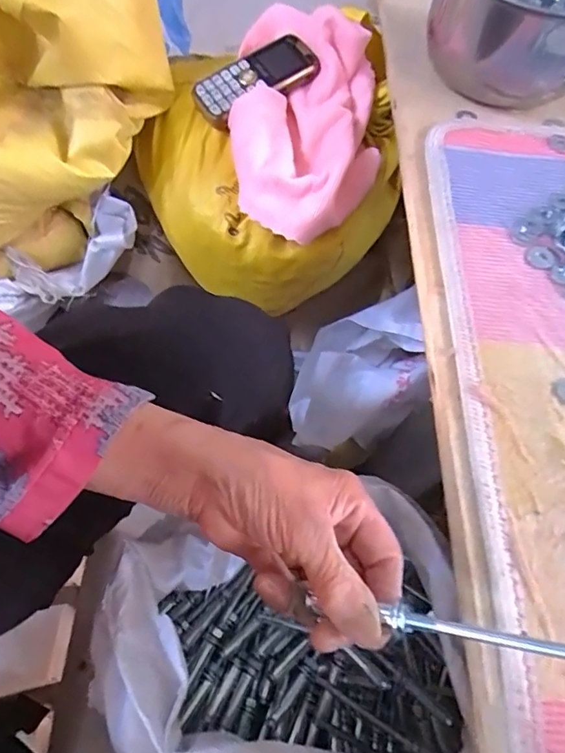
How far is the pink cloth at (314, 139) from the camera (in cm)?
49.6
